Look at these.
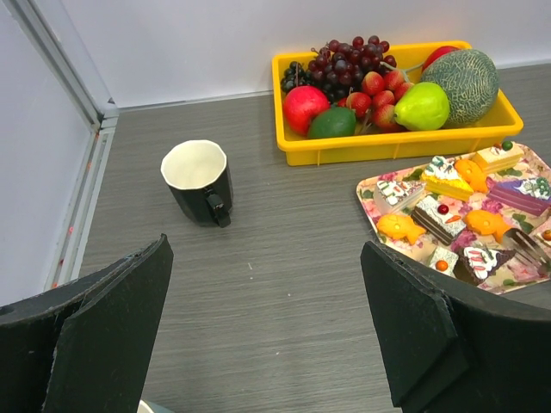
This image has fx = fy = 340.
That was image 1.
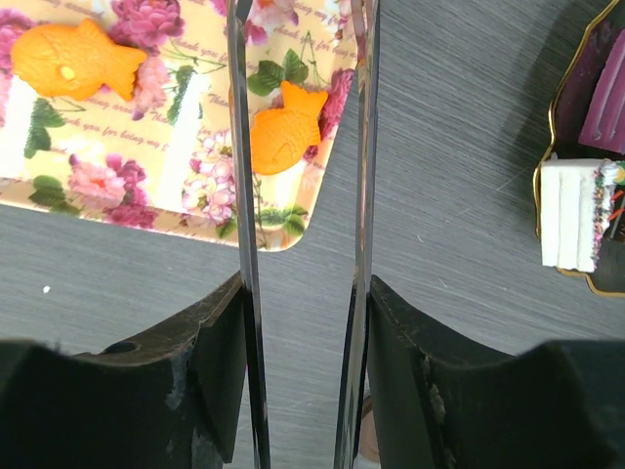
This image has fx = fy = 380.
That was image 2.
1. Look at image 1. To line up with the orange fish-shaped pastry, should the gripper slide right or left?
right
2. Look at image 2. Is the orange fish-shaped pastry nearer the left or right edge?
left
